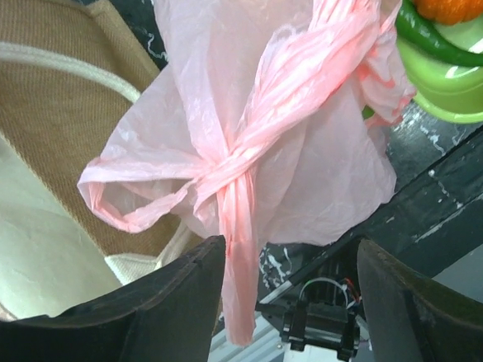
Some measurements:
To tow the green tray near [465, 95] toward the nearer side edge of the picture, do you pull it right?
yes
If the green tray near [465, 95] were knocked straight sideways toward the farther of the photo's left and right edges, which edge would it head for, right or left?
left
